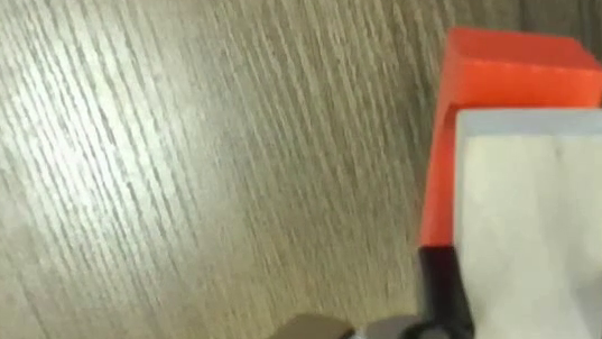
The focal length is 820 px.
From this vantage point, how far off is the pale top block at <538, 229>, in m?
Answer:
0.15 meters
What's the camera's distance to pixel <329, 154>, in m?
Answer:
0.26 meters
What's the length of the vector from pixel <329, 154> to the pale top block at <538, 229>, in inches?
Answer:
5 inches
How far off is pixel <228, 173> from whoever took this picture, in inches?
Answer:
10 inches
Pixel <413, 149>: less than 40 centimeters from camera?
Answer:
Yes
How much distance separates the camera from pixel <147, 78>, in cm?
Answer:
25 centimeters
